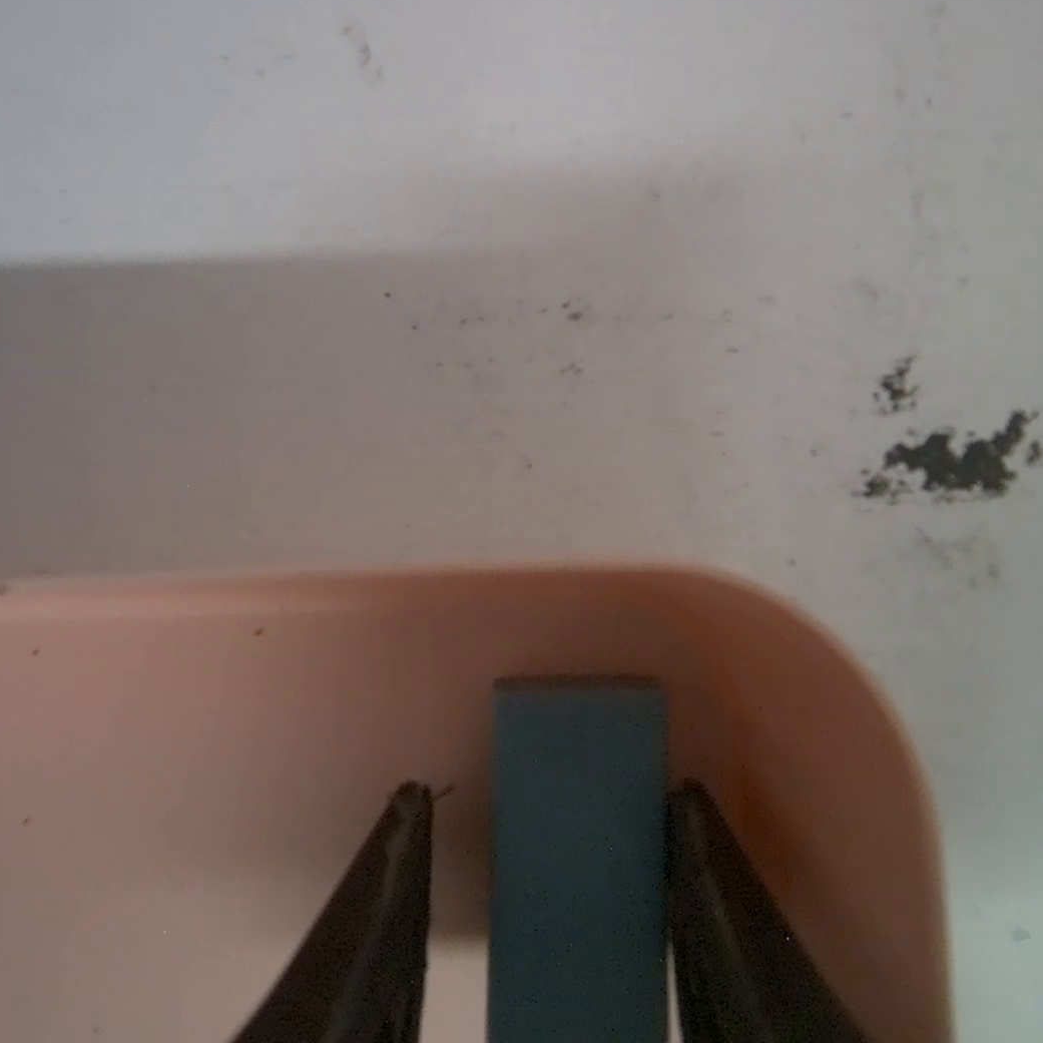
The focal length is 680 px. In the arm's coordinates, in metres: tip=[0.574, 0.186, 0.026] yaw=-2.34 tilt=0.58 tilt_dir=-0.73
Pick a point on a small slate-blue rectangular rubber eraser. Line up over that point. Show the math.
Small slate-blue rectangular rubber eraser: at (579, 781)
Where the gripper would land: (554, 821)
Offset right in the picture ≈ 0.004 m
Offset up in the picture ≈ 0.006 m
Picture right, in the arm's axes = (cos(yaw), sin(yaw)) = (cos(-2.34), sin(-2.34)) = (-0.696, -0.718)
Picture up, in the arm's axes = (-sin(yaw), cos(yaw)) = (0.718, -0.696)
Move = offset right × picture right + offset up × picture up = 0.004 × (-0.696, -0.718) + 0.006 × (0.718, -0.696) = (0.002, -0.007) m
New position = tip + move = (0.574, 0.186) + (0.002, -0.007) = (0.576, 0.179) m
Distance to move = √(0.002² + (-0.007)²) = 0.007 m
Lined up before the move (within 0.02 m)? 0.007 < 0.02, so yes
